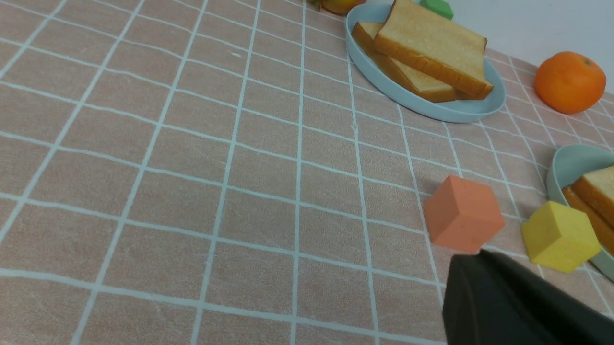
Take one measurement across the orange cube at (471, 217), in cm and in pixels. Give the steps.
Actual size ~ 5.6 cm
Endpoints: (424, 204), (503, 226)
Size in the image = sqrt((503 - 424)**2 + (226 - 204)**2) = 82 px
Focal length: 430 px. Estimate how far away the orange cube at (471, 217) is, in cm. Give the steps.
Distance = focal length * actual size / size in the image = 430 * 5.6 / 82 = 29.4 cm
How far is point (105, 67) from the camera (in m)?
0.285
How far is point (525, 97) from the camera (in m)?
0.546
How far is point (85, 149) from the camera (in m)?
0.236
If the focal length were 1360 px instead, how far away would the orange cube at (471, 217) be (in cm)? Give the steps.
Distance = focal length * actual size / size in the image = 1360 * 5.6 / 82 = 92.9 cm
